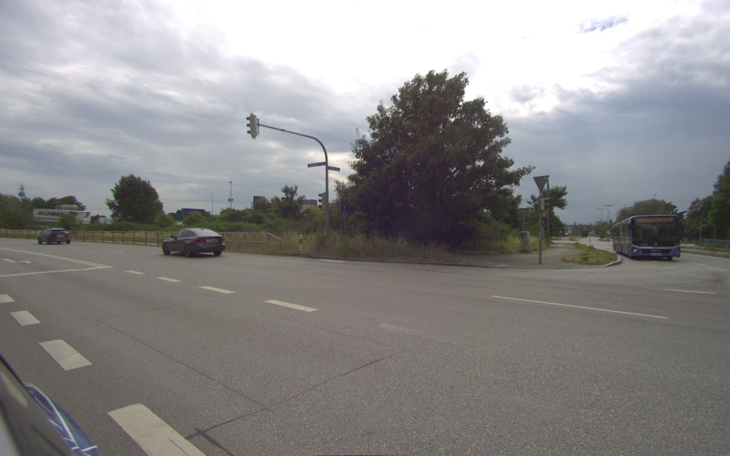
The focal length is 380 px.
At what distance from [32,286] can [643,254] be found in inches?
1208

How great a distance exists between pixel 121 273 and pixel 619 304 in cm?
1439

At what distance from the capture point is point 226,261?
17.6m

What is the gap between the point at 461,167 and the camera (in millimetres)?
21028

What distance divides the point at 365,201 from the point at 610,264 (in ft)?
44.1

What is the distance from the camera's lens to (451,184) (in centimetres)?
1944

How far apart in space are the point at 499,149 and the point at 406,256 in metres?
10.0

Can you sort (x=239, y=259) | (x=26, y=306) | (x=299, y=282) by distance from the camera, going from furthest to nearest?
(x=239, y=259), (x=299, y=282), (x=26, y=306)

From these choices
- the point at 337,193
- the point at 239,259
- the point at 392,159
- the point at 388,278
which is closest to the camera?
the point at 388,278

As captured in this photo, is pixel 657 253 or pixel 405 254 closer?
pixel 405 254

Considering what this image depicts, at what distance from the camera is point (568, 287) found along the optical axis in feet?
30.4

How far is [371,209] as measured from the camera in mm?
24736

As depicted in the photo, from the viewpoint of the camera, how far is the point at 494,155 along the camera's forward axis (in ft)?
62.8

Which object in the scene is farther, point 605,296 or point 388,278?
point 388,278

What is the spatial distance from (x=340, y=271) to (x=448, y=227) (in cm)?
1088

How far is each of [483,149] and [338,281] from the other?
1520 cm

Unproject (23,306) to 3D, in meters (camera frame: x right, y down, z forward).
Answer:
(-6.64, 1.53, 7.51)

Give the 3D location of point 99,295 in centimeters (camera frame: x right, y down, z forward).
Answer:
(-588, 152, 859)

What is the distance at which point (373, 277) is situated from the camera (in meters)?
11.5

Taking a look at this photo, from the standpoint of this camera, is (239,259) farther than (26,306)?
Yes

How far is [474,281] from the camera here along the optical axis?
35.0 ft

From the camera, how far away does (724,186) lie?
57.2m

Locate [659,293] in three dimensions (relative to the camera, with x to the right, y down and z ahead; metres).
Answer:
(6.73, 1.46, 8.52)
